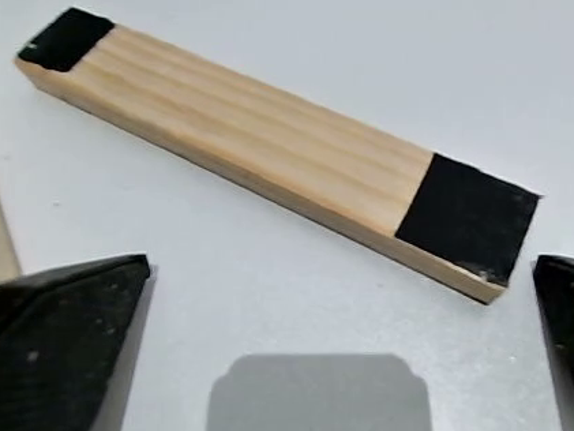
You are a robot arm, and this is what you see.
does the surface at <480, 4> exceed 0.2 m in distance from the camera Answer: no
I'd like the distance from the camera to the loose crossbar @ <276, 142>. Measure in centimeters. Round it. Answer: ~11 cm
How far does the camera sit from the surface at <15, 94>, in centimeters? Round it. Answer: ~15 cm
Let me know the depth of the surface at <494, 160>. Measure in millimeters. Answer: ~108 mm
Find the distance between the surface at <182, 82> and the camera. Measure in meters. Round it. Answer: ~0.12 m
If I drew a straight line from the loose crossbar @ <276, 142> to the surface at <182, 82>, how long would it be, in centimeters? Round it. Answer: ~3 cm
